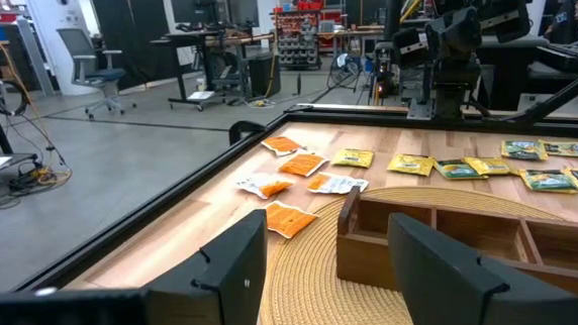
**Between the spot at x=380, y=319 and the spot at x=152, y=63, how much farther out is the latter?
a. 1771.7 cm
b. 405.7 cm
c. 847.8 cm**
b.

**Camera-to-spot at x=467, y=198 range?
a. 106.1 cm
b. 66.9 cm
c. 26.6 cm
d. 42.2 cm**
d.

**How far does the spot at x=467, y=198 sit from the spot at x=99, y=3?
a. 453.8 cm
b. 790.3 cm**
a.

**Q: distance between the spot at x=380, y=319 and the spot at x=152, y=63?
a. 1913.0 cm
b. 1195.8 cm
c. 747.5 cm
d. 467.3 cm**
d.

